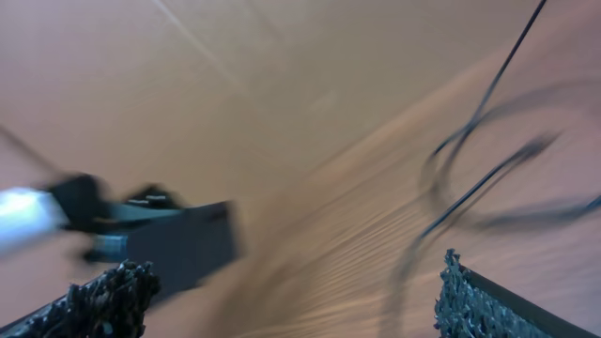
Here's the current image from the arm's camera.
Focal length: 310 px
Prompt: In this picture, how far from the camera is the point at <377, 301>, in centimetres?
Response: approx. 31.2 centimetres

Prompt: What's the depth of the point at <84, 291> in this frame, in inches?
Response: approx. 2.8 inches

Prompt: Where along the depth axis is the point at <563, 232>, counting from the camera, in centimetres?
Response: approx. 23.0 centimetres

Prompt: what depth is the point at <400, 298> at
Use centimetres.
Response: approx. 29.5 centimetres

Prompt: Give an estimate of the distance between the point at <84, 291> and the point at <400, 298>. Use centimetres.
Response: approx. 28.8 centimetres

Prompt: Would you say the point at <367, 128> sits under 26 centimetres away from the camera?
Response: no

